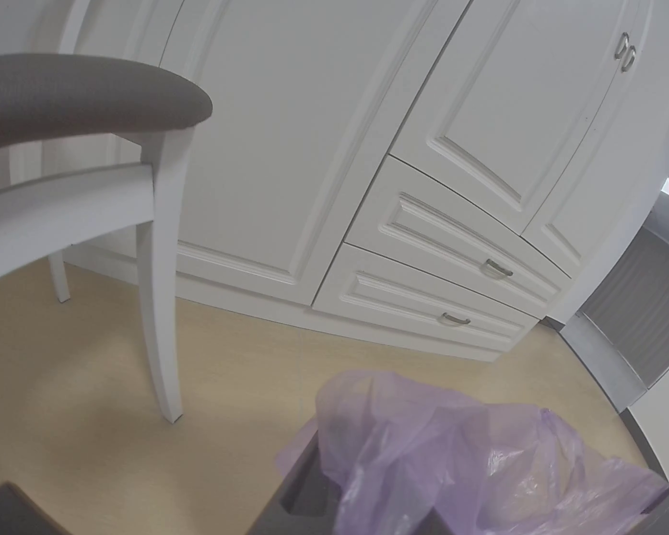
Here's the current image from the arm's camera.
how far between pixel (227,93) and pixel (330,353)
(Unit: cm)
Looks like 56.9 cm.
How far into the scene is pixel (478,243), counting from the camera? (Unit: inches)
Pixel (478,243) sits about 20.4 in away.
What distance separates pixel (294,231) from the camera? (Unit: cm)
Somewhere near 46.7 cm.
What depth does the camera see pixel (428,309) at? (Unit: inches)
Looks like 24.2 in.
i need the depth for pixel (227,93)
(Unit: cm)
Its depth is about 32.7 cm.
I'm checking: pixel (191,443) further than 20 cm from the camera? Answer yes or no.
Yes.
